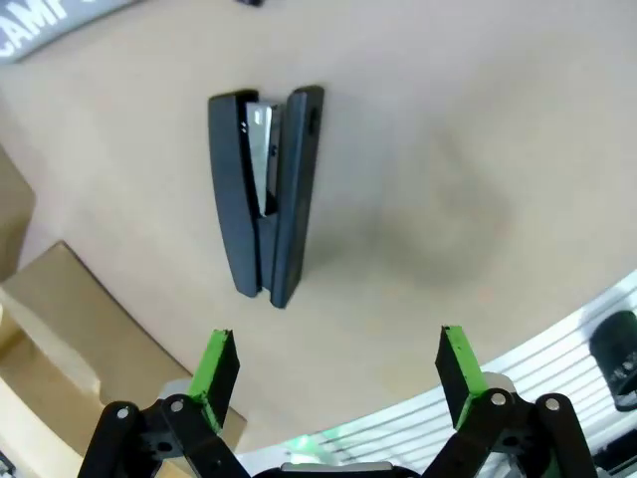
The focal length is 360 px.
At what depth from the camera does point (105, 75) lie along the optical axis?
0.193m

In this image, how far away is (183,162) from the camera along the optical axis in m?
0.211

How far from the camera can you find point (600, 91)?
142 millimetres

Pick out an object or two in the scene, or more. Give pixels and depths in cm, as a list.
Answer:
- stapler (288, 199): 18.3 cm

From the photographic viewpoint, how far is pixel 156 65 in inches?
7.30

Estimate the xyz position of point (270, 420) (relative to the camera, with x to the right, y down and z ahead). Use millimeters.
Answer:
(-44, 160, 307)

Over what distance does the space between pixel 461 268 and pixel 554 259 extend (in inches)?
2.44

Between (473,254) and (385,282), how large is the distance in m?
0.056

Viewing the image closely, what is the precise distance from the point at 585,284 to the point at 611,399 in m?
0.413

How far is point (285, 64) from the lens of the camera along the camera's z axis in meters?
0.175

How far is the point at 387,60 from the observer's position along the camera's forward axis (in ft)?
0.539

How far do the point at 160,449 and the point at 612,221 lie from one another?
25.4cm

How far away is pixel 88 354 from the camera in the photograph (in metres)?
0.234

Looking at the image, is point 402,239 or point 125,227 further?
point 125,227

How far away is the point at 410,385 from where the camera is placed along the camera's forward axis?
25.6cm

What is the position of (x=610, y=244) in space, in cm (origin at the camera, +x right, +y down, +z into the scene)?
(18.5, -0.2, 17.7)

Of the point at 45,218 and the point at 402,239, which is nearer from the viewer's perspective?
the point at 402,239
